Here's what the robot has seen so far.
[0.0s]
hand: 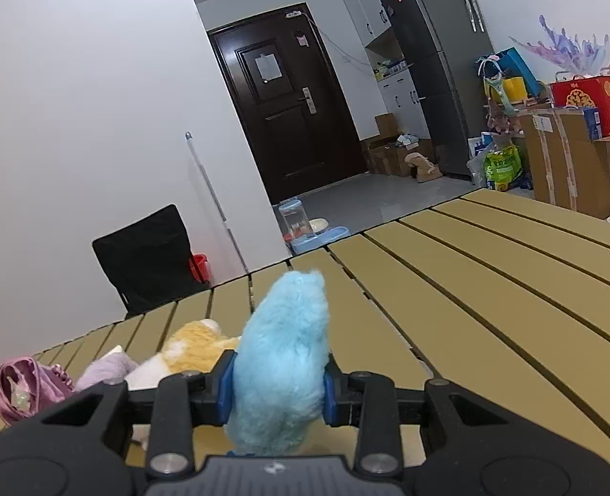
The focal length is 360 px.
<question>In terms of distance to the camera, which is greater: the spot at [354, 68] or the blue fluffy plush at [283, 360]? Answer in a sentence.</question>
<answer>Given the spot at [354, 68] and the blue fluffy plush at [283, 360], the farther one from the lens is the spot at [354, 68].</answer>
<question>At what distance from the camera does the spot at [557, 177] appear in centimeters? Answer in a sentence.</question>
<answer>From where the picture was taken, the spot at [557, 177] is about 146.2 centimetres away.</answer>
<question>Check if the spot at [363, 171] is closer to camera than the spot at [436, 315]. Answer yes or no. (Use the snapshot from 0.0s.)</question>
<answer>No</answer>
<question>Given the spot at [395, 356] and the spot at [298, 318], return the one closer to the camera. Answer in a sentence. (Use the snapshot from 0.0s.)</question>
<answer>Of the spot at [395, 356] and the spot at [298, 318], the shallower in depth is the spot at [298, 318].</answer>
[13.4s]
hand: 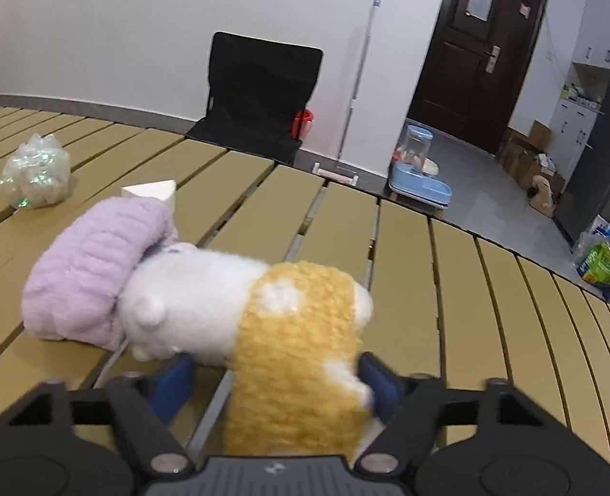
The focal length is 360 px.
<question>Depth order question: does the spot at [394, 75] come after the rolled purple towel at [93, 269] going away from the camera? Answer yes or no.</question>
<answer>Yes</answer>
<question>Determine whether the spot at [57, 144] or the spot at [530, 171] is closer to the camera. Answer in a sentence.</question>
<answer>The spot at [57, 144] and the spot at [530, 171] differ in depth, and the closer of them is the spot at [57, 144].</answer>
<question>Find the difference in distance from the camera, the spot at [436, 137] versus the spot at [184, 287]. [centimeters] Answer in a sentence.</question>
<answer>Depth-wise, the spot at [436, 137] exceeds the spot at [184, 287] by 307.8 centimetres.</answer>
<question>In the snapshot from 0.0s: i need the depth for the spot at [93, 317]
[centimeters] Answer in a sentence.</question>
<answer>Seen from the camera, the spot at [93, 317] lies at a depth of 167.4 centimetres.</answer>
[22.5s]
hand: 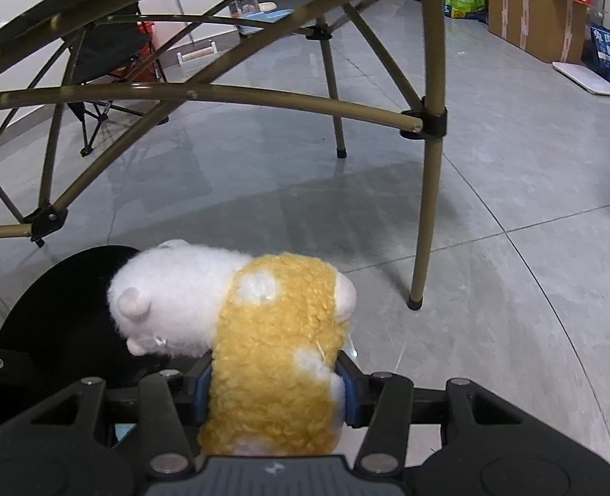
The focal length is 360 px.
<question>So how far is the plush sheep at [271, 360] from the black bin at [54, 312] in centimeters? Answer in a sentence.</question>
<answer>The real-world distance between the plush sheep at [271, 360] and the black bin at [54, 312] is approximately 33.2 centimetres.</answer>
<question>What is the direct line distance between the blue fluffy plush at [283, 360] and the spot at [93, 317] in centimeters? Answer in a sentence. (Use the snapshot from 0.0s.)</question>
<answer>A straight line from the blue fluffy plush at [283, 360] to the spot at [93, 317] would be 196.3 centimetres long.</answer>
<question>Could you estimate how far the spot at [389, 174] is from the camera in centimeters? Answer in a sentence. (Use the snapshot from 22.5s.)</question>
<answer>The spot at [389, 174] lies at roughly 75.5 centimetres from the camera.</answer>
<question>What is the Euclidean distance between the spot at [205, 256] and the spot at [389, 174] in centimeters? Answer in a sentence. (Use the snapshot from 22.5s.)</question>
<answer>The estimated distance from the spot at [389, 174] to the spot at [205, 256] is 67.0 centimetres.</answer>
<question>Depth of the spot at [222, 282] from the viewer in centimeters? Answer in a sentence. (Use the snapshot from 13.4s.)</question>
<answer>The camera's distance to the spot at [222, 282] comes out to 13.0 centimetres.</answer>
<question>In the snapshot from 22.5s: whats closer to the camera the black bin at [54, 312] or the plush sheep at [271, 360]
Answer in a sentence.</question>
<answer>Looking at the black bin at [54, 312] and the plush sheep at [271, 360], the camera sits closer to the plush sheep.</answer>
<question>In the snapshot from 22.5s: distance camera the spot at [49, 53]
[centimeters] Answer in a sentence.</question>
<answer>The spot at [49, 53] lies at roughly 134.3 centimetres from the camera.</answer>
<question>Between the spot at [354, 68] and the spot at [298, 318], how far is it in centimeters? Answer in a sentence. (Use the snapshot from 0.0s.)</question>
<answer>The real-world distance between the spot at [298, 318] and the spot at [354, 68] is approximately 424.0 centimetres.</answer>
